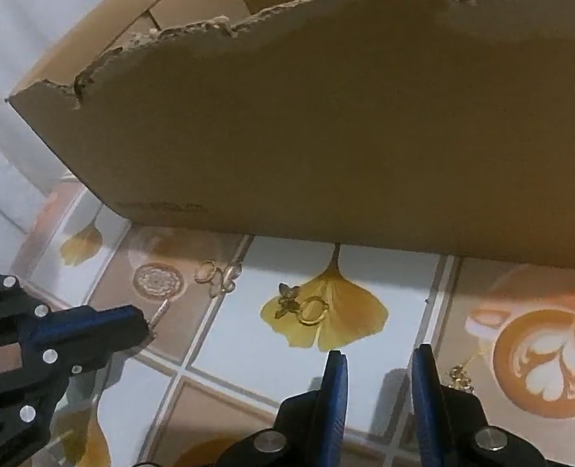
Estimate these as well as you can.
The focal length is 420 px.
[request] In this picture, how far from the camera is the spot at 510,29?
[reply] Roughly 7 centimeters.
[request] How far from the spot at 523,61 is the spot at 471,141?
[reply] Roughly 3 centimeters.
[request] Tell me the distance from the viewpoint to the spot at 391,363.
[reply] Roughly 14 centimeters.
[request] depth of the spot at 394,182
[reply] Roughly 13 centimeters.
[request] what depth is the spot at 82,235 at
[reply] Roughly 28 centimeters.
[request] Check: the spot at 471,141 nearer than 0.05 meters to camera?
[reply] No.
